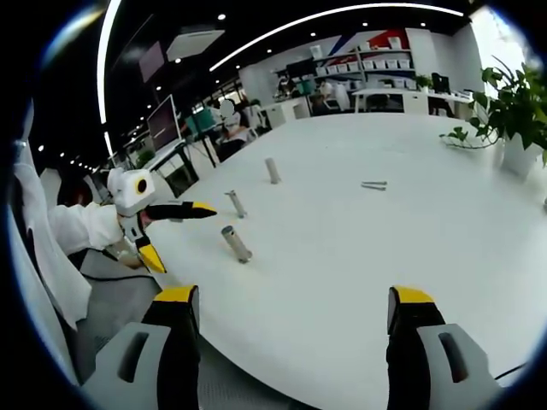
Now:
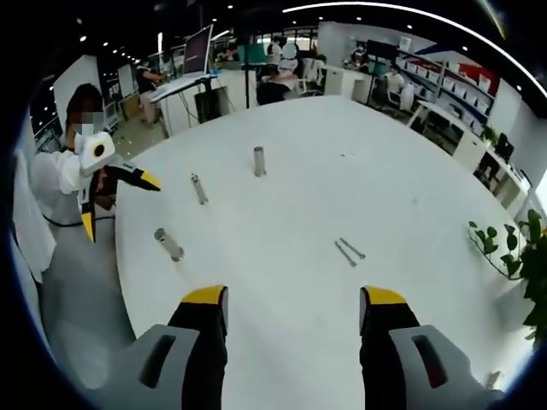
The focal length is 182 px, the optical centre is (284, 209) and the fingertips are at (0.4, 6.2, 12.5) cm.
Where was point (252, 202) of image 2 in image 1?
[284, 197]
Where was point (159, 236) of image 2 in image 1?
[227, 231]
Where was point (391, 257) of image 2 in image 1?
[403, 175]
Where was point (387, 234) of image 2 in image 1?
[390, 167]
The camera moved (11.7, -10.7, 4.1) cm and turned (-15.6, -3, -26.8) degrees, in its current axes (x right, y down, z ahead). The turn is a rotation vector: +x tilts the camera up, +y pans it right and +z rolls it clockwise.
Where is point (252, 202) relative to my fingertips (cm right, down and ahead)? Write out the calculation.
In image 1: (284, 197)
Lens distortion: small
With the camera's turn undone = (284, 197) rotated by (15.6, 3, 26.8) degrees = (311, 151)
Parallax in x = 311 − 252 = 59 px
Pixels from centre = 311 − 284 = 27 px
Depth = (focal length × move right − pixels from centre × move ahead) ÷ parallax = (182 × 11.7 − 27 × 4.1) ÷ 59 = (2129.4 − 110.7) ÷ 59 = 2018.7 ÷ 59 = 34.2 cm
Right of the camera = (x − centre x) × depth ÷ focal length = (252 − 284) × 34.2 ÷ 182 = -6.0 cm
Down from the camera = (y − centre y) × depth ÷ focal length = (202 − 209) × 34.2 ÷ 182 = -1.3 cm
Offset = (right, down, depth) − fingertips = (-6.0, -1.3, 34.2) − (0.4, 6.2, 12.5) = (-6.4, -7.5, 21.7) cm
Between the fingers? no
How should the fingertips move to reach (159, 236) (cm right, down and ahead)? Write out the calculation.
In image 1: (227, 231)
Lens distortion: too large to triangulate
Estimated depth ≈ 20.6 cm
Right of the camera ≈ -17.4 cm
Down from the camera ≈ 3.8 cm
Offset = (right, down, depth) − fingertips = (-17.4, 3.8, 20.6) − (0.4, 6.2, 12.5) = (-17.8, -2.4, 8.1) cm
Between the fingers? no
